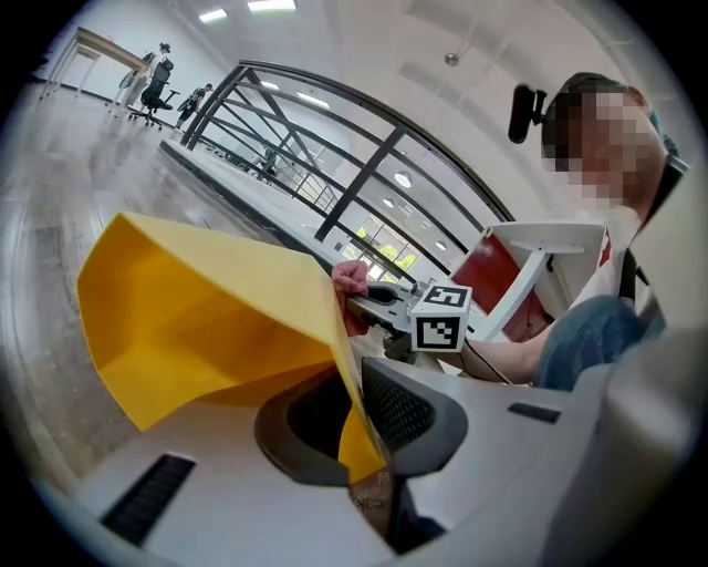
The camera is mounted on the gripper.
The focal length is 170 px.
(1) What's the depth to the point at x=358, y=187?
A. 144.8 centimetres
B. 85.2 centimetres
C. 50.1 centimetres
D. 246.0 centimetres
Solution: B. 85.2 centimetres
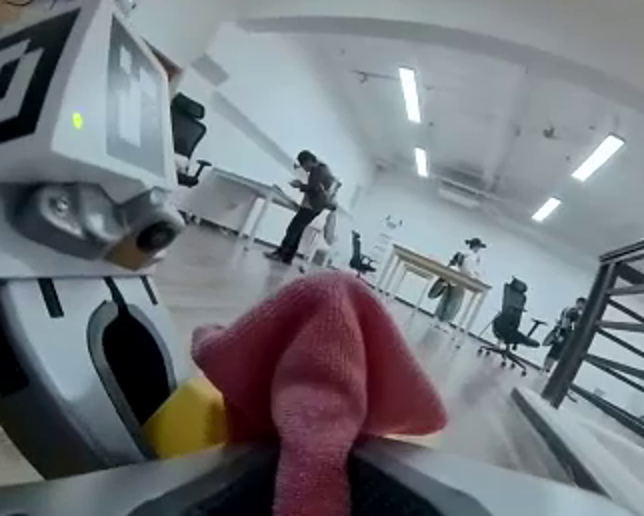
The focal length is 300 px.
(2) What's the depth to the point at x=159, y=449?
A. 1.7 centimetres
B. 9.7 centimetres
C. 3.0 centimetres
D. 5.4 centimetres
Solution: B. 9.7 centimetres
